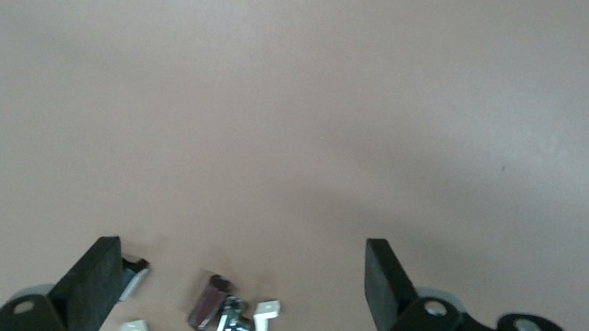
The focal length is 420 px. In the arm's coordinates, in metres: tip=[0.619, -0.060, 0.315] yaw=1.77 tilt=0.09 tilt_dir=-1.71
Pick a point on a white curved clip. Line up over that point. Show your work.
White curved clip: pixel (267, 311)
Going straight down, the gripper lands at: (283, 142)
Error right in the image ≈ -0.020 m
Error up in the image ≈ -0.197 m
Image right, in the arm's axes = (cos(yaw), sin(yaw)) = (cos(1.77), sin(1.77)) = (-0.198, 0.980)
Image up, in the arm's axes = (-sin(yaw), cos(yaw)) = (-0.980, -0.198)
Move = error right * image right + error up * image up = -0.020 * (-0.198, 0.980) + (-0.197) * (-0.980, -0.198) = (0.197, 0.019) m
Target = tip + move = (0.619, -0.060) + (0.197, 0.019) = (0.816, -0.041) m
Length of the move = sqrt(0.197^2 + 0.019^2) = 0.198 m
Lined up already (within 0.02 m)? 0.198 >= 0.02, so no
